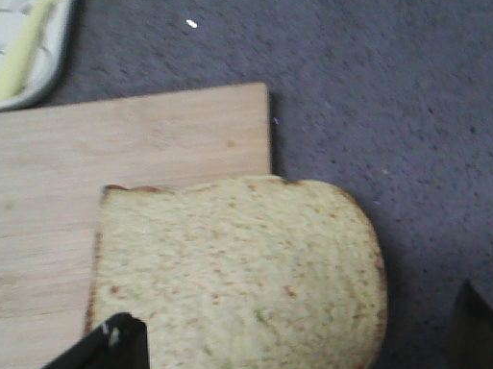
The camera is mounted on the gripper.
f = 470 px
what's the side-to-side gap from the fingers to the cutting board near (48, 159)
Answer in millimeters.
left 145 mm
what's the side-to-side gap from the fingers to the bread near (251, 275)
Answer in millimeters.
left 20 mm
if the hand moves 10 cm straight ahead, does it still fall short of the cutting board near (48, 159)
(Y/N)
Y
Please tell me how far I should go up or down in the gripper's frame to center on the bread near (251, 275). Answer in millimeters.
down 39 mm
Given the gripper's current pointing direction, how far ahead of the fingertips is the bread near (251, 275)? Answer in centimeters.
10.8 cm
